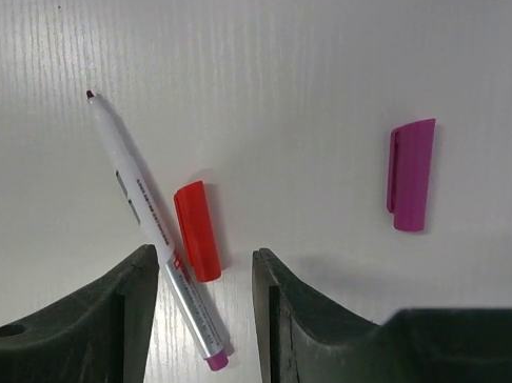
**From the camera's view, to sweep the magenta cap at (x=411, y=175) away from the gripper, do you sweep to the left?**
No

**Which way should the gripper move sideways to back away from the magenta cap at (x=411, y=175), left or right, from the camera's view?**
Left

